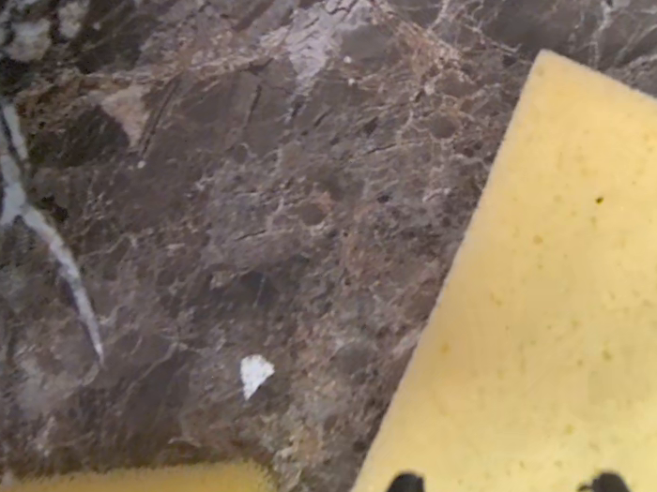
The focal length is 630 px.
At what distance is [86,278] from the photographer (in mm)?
198

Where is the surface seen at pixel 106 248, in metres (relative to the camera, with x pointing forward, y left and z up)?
(0.195, 0.056, 0.001)

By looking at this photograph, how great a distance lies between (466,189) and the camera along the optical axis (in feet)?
0.51

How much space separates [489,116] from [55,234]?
0.12m

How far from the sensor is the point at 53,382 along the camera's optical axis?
8.07 inches

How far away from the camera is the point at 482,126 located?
15.2 cm

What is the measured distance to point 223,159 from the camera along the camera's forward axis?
0.18 m

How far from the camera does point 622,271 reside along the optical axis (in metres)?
0.12

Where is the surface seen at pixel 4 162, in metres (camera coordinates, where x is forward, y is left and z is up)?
(0.205, 0.085, 0.024)

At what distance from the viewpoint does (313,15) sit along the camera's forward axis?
16.7 cm

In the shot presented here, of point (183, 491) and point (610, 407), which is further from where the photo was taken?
point (183, 491)

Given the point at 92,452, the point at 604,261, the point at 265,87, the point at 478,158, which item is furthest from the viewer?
the point at 92,452

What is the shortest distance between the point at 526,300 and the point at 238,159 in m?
0.09

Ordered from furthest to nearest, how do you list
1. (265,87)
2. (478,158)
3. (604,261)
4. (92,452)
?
(92,452), (265,87), (478,158), (604,261)

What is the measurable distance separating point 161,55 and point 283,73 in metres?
0.04

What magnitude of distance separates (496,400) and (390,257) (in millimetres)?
47

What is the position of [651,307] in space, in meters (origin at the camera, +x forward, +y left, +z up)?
(0.118, -0.064, -0.013)

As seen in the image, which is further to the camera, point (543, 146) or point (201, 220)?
point (201, 220)

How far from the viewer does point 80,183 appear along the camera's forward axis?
197 millimetres

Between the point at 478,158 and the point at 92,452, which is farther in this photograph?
the point at 92,452

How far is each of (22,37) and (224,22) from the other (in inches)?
2.36

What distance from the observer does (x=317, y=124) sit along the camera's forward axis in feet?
0.56

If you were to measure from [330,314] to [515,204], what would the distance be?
62 millimetres
